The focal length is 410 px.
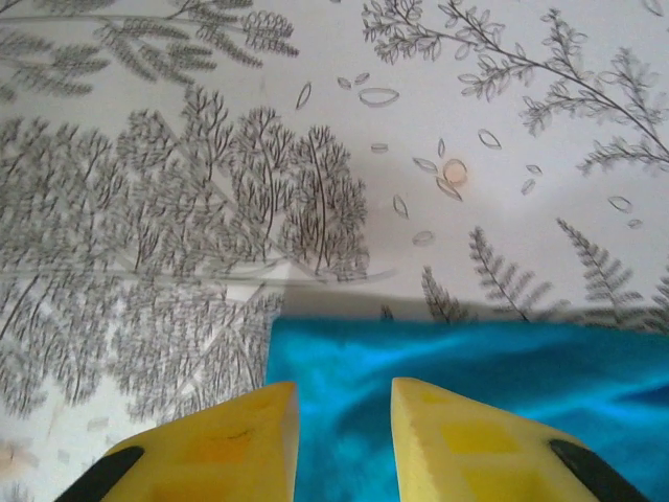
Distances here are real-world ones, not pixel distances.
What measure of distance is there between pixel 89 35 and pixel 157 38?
0.02 meters

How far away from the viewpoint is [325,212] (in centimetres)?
11.9

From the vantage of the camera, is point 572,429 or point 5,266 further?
point 572,429

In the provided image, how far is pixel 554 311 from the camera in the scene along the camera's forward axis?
0.14 m

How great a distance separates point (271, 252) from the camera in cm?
11.9

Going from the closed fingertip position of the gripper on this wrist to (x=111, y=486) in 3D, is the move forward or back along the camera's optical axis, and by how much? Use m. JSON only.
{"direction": "back", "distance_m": 0.039}

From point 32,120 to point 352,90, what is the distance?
8.4 centimetres

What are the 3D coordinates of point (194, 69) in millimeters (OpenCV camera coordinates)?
(-38, -48, 107)

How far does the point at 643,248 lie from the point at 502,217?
54 millimetres

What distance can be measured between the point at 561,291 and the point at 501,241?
1.15 inches

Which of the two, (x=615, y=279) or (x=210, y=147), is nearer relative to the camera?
(x=210, y=147)

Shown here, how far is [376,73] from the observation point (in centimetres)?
11.3

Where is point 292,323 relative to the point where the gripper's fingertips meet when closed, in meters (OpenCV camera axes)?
(-0.015, -0.013, 0.026)

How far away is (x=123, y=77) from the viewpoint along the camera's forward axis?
0.10m

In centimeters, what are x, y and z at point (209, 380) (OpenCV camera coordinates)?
(-3.9, 3.9, 12.4)

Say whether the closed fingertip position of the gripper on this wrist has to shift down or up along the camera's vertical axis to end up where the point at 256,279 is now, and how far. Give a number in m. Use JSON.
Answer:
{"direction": "up", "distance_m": 0.026}

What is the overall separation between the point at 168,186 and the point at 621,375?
15.5 centimetres

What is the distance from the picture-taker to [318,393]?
0.406 feet

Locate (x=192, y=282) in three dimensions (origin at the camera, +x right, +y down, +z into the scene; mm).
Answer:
(-42, 9, 117)

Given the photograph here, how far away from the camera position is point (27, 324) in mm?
113

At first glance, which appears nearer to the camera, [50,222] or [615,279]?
[50,222]

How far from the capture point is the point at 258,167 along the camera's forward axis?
0.11m

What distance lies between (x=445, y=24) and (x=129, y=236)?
0.11 metres

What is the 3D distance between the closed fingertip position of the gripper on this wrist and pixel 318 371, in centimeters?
2.9

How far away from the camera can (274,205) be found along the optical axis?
0.382 feet
